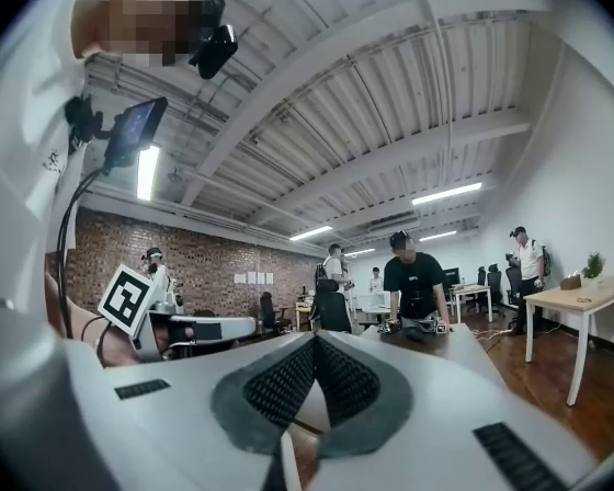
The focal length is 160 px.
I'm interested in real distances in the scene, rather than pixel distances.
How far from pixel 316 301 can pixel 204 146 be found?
2483 millimetres

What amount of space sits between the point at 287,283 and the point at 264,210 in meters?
2.409

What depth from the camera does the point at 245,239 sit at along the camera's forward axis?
4057 millimetres

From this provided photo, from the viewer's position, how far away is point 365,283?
15.553 ft

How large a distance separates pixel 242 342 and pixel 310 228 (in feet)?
11.145

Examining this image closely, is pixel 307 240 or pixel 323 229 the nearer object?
pixel 323 229

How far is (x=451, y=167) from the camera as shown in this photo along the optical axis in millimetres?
2199

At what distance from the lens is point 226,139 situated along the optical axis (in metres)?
1.492

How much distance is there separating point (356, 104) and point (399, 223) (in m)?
3.346

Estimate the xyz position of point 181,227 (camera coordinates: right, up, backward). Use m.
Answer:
(-2.542, 0.375, -2.900)

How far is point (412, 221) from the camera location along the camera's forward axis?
3.843 metres

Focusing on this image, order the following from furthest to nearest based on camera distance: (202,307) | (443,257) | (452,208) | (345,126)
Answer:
(443,257) > (452,208) > (202,307) > (345,126)

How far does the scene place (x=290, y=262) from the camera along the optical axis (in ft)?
17.250

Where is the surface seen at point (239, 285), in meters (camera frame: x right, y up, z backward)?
(-1.621, -0.953, -3.748)

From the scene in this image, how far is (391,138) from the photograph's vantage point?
189.3 cm

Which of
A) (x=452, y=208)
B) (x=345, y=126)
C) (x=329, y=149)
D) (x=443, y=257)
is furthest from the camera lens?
(x=443, y=257)

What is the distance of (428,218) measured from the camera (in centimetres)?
416.6

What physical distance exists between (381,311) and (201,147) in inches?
134.73

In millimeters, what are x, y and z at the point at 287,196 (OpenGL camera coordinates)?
(-377, 953, -3147)

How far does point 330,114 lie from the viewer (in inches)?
64.12

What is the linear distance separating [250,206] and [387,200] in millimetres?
3140

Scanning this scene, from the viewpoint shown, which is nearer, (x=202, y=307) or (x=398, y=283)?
(x=398, y=283)
